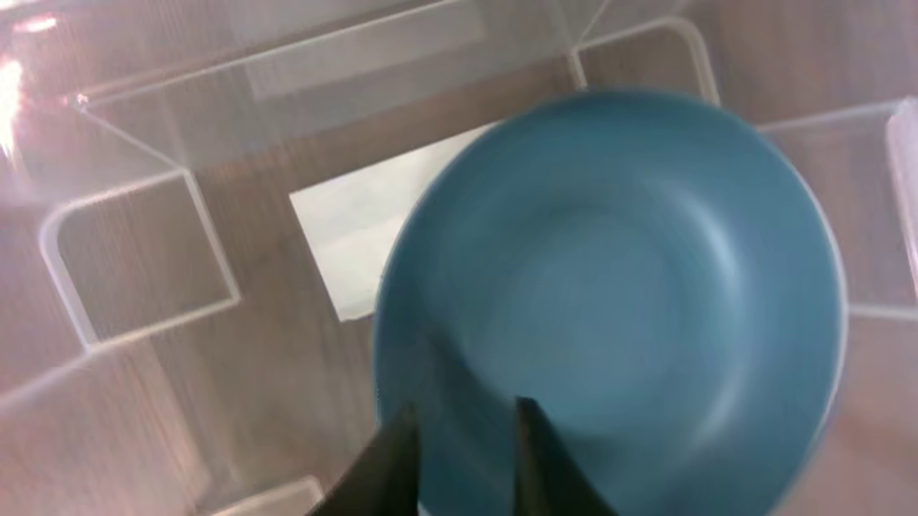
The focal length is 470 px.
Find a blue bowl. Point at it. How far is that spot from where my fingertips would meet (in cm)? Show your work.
Where the fingertips would meet: pixel (453, 427), depth ≈ 9.5 cm
Blue bowl: pixel (613, 285), depth ≈ 23.9 cm
Ahead = object depth - fingertip depth = 23.9 - 9.5 = 14.4 cm
Right of the fingertips ≈ 8.2 cm
Down from the fingertips ≈ -2.0 cm
Straight-line distance = √(ahead² + right² + down²) = √(14.4² + 8.2² + (-2.0)²) = 16.7 cm
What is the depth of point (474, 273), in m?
0.222
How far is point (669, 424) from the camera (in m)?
0.230
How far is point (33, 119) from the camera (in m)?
0.220
